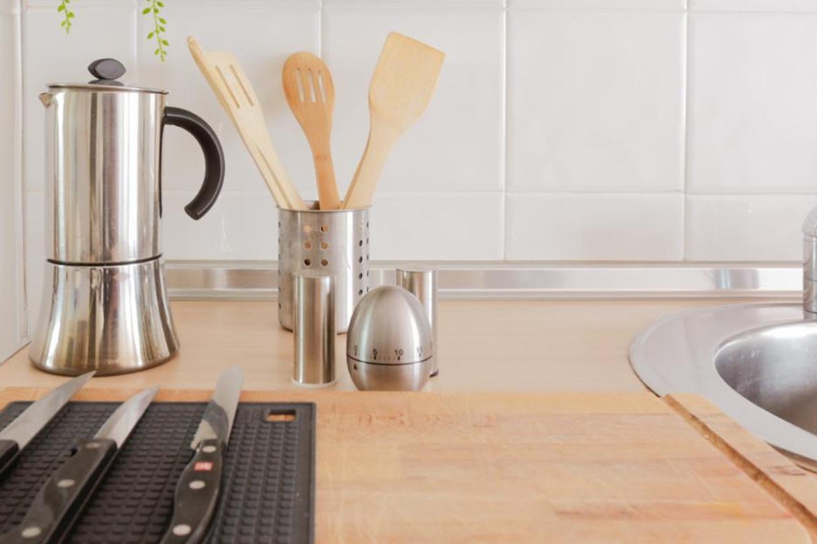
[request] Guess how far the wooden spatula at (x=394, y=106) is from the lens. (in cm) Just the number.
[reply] 92.1
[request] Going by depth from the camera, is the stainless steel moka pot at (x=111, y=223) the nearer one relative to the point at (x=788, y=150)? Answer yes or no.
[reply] yes
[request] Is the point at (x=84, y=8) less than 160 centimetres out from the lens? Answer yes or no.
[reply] yes
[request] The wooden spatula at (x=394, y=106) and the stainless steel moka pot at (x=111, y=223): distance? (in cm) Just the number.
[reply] 29.0
